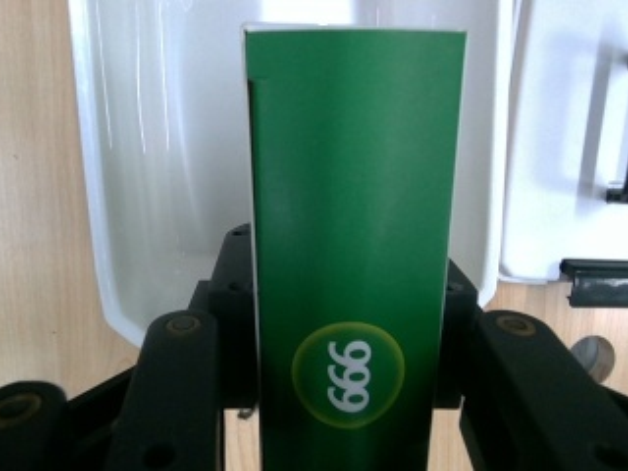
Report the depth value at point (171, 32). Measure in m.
Approximately 0.271 meters
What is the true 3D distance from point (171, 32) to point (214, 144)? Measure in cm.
Approximately 7.6 centimeters
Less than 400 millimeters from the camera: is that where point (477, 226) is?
Yes
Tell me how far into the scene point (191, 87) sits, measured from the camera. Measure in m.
Approximately 0.280 meters
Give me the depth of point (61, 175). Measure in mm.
Approximately 275 millimeters
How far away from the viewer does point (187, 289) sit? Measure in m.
Approximately 0.304 meters
